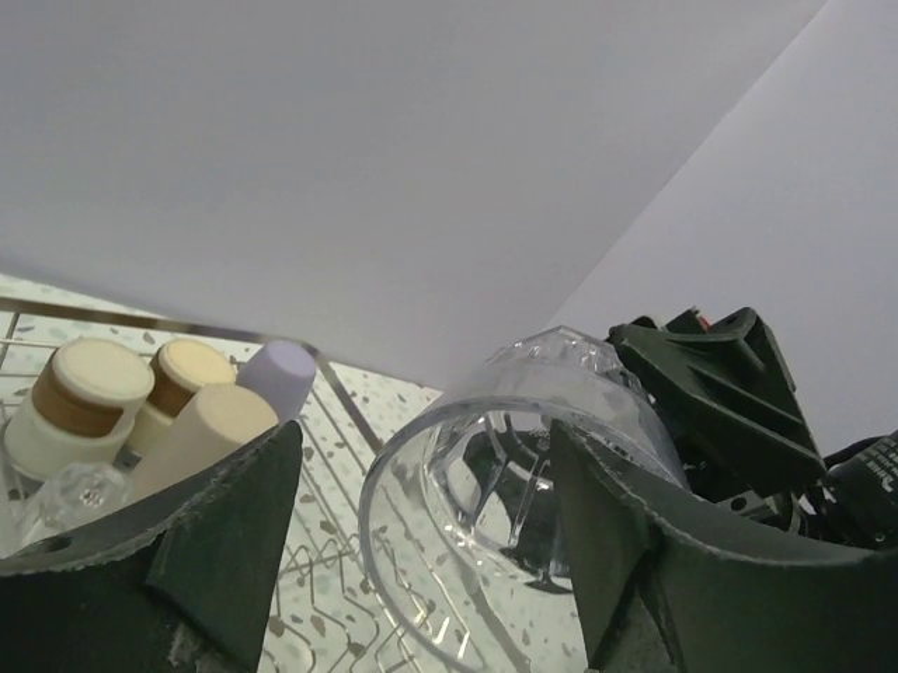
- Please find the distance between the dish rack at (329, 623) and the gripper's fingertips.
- 412 millimetres, roughly.
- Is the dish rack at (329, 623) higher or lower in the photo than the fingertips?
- In the photo, the dish rack at (329, 623) appears lower than the fingertips.
